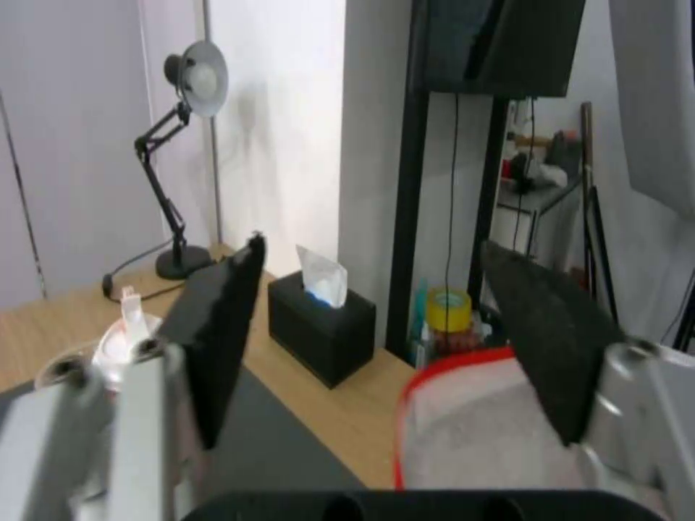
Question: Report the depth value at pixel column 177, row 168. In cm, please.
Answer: 123.7 cm

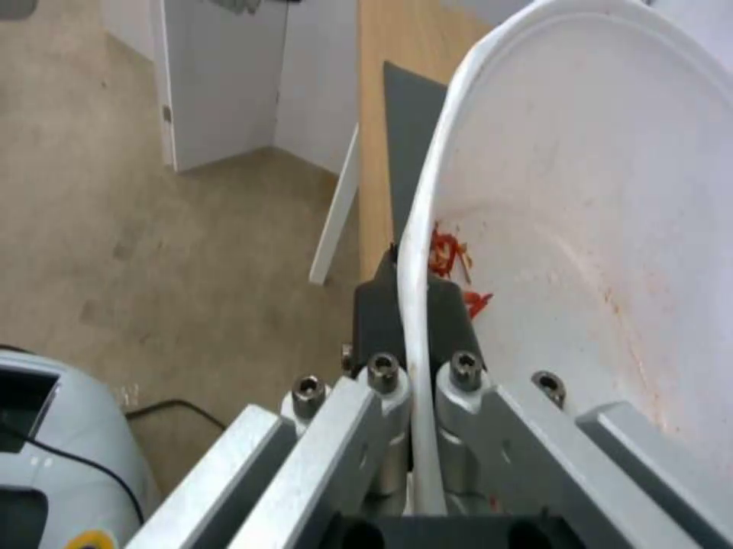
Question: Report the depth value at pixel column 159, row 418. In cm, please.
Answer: 97.8 cm

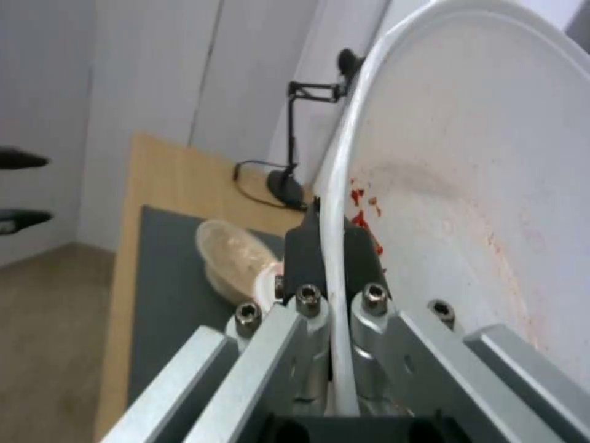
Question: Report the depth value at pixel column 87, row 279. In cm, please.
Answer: 139.6 cm

